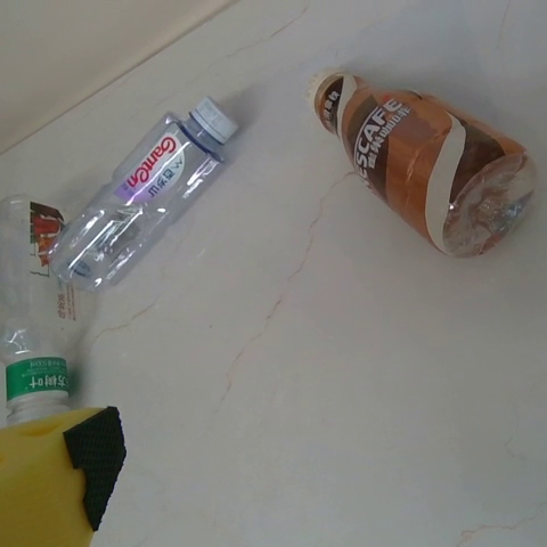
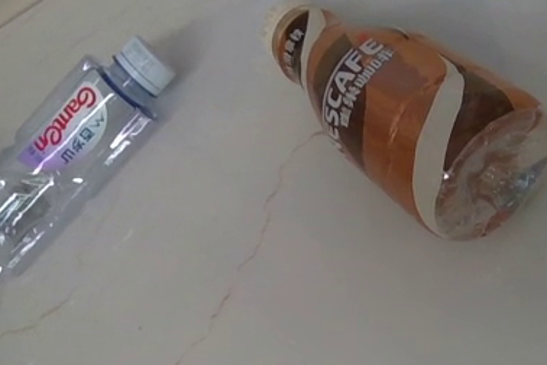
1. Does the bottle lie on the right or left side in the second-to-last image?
right
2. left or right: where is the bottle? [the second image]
right
